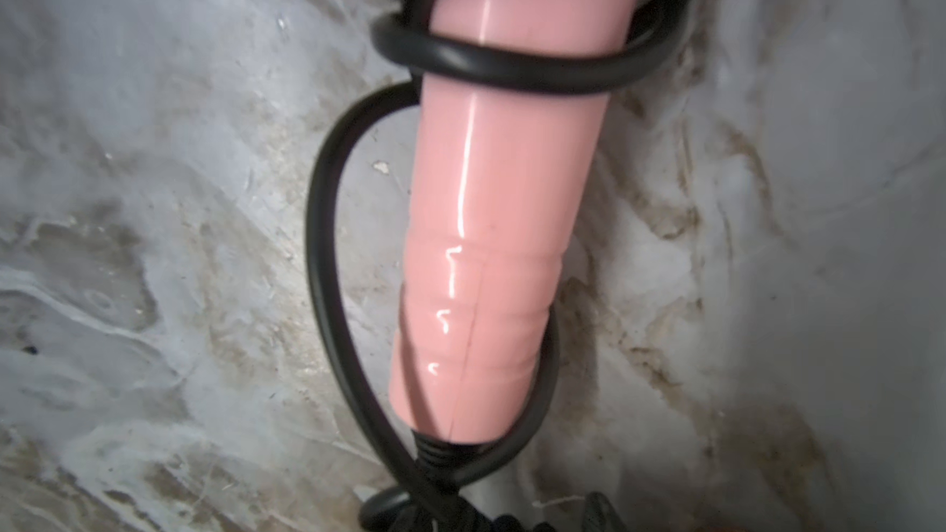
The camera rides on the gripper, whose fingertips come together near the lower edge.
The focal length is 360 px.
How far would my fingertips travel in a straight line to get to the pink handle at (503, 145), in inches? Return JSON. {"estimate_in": 3.3}
